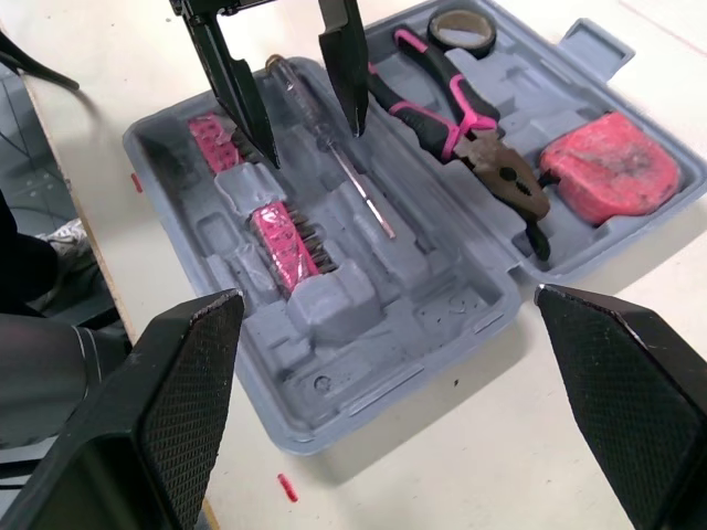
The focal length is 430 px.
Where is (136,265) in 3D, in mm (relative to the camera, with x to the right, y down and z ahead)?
(-108, -3, 222)

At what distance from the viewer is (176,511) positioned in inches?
2.57

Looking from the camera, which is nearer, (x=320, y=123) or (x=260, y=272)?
(x=260, y=272)

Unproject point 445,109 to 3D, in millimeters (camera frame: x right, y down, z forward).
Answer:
(58, -95, 254)

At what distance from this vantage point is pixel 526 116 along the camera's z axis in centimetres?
24.7

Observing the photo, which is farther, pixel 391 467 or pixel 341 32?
pixel 341 32

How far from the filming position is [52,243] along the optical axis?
41.41 inches

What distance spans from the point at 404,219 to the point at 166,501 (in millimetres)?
172

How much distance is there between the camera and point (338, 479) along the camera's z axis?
17.1cm

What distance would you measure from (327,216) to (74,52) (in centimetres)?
24.2

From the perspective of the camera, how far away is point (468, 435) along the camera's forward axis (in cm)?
17.7

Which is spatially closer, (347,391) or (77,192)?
(347,391)

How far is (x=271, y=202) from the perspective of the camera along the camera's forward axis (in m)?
0.218

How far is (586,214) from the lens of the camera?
213mm

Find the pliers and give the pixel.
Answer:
(464, 122)

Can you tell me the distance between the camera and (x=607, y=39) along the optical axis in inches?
9.18

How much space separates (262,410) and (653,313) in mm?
140

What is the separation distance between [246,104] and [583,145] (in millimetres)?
171
